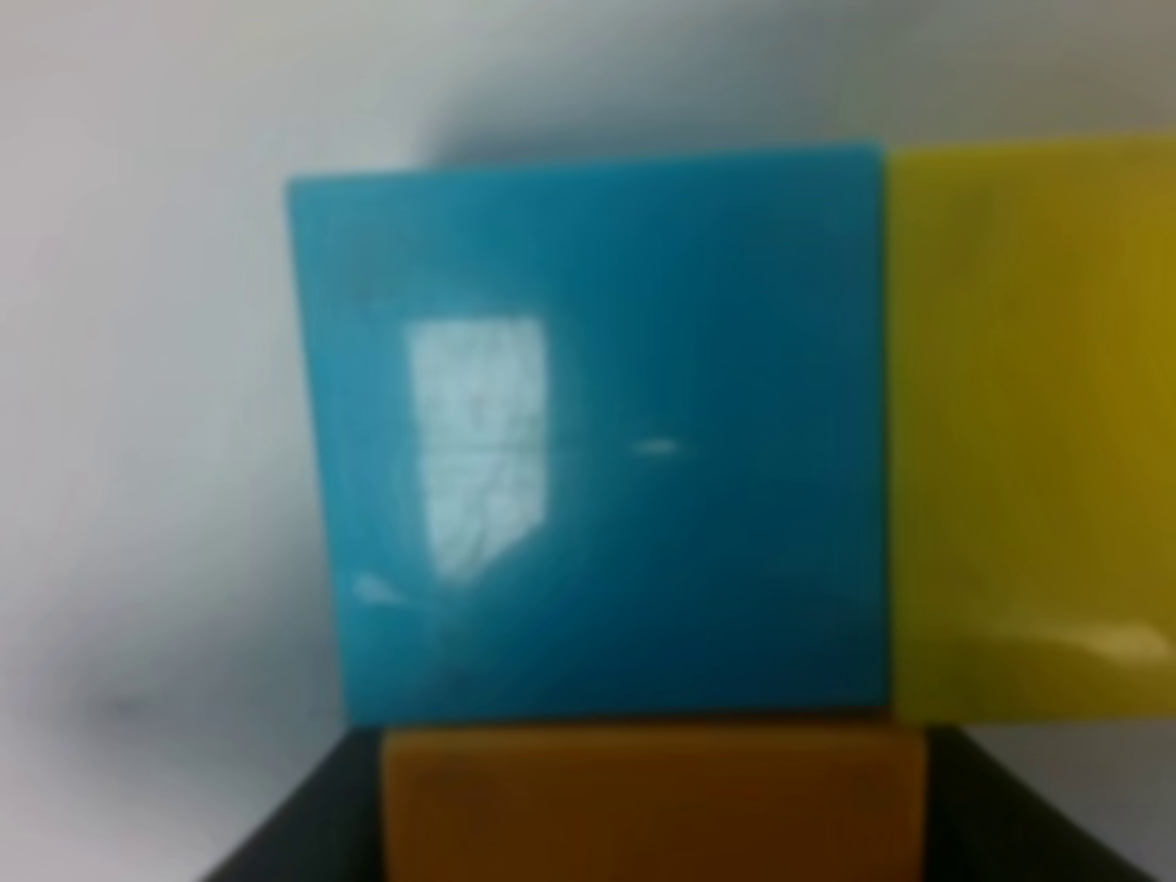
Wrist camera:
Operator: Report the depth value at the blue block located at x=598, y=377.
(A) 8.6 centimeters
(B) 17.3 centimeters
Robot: (A) 8.6 centimeters
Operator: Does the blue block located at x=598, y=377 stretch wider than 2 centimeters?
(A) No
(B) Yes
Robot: (B) Yes
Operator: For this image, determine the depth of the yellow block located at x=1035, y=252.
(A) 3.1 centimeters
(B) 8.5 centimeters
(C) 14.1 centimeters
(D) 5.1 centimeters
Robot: (B) 8.5 centimeters
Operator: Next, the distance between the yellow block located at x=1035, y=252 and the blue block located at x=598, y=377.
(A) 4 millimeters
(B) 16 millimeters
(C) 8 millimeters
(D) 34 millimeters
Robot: (D) 34 millimeters
